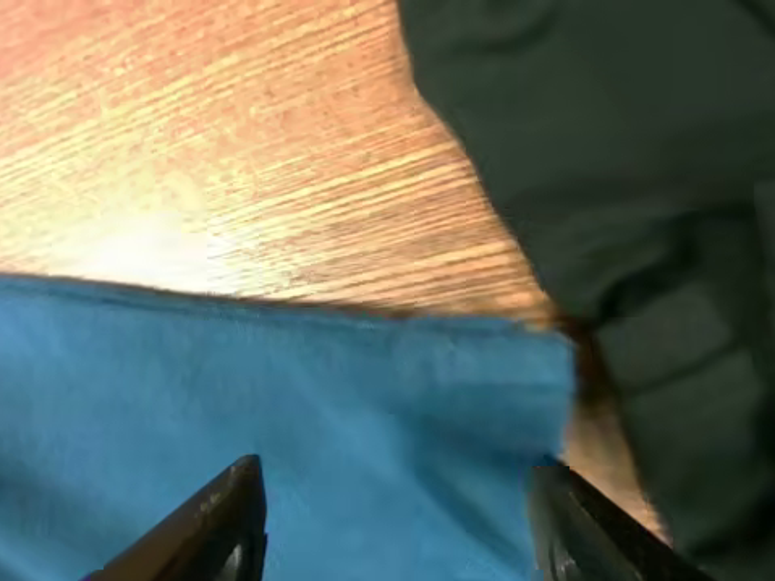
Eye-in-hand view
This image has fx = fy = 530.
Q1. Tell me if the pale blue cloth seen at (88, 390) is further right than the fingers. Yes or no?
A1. No.

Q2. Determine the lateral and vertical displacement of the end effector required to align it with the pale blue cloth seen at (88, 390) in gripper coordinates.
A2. Left by 9.9 centimetres, then down by 2.3 centimetres.

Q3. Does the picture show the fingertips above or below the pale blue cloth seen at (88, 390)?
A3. Below.

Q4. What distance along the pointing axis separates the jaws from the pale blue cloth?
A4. 6.0 centimetres.

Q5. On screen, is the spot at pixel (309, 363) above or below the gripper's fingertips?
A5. Above.

